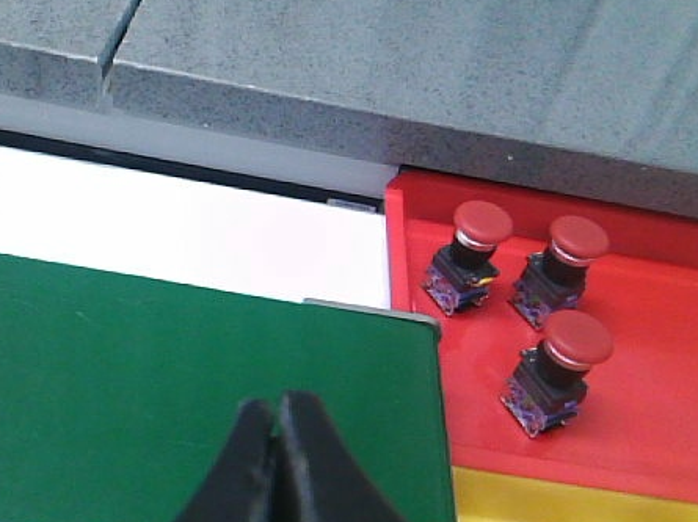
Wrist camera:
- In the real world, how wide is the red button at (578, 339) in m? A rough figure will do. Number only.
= 0.04
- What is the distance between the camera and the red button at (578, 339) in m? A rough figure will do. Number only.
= 0.43
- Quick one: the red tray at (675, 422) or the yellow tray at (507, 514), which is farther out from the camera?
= red tray
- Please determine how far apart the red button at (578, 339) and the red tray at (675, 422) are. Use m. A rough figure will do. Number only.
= 0.12
